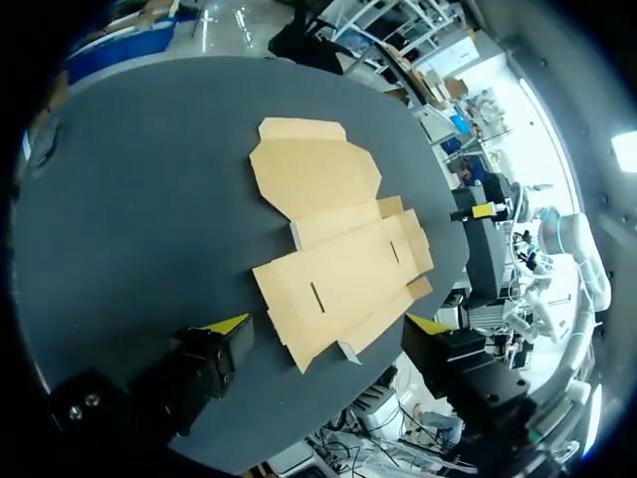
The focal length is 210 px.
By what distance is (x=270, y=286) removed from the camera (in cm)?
22.7

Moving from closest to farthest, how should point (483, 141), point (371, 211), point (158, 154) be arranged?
point (158, 154) < point (371, 211) < point (483, 141)

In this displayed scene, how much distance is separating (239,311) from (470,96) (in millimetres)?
5247

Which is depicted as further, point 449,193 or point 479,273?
point 479,273

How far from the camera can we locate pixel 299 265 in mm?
275

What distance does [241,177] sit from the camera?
0.25 m

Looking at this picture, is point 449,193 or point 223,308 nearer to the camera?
point 223,308

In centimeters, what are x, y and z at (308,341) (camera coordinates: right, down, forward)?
(-2.6, 12.4, 25.5)

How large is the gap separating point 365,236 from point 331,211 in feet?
0.25

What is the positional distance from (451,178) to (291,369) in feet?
12.32

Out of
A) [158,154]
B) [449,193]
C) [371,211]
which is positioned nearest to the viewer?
[158,154]

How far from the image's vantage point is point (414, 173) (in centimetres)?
53.3

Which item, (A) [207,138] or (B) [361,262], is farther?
(B) [361,262]

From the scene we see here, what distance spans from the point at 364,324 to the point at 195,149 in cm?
35.9

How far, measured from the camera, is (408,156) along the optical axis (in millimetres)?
544

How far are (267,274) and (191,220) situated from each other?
11.1 centimetres

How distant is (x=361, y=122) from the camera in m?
0.45

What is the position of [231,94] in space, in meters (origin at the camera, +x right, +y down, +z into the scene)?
(-0.166, -0.263, 0.263)

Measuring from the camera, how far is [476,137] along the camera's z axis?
2861 mm

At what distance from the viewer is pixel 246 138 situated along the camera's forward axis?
267mm

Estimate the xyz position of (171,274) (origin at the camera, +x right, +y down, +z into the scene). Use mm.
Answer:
(-170, 31, 181)

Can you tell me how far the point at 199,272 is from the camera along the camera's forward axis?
0.659ft

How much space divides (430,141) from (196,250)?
3.73 m
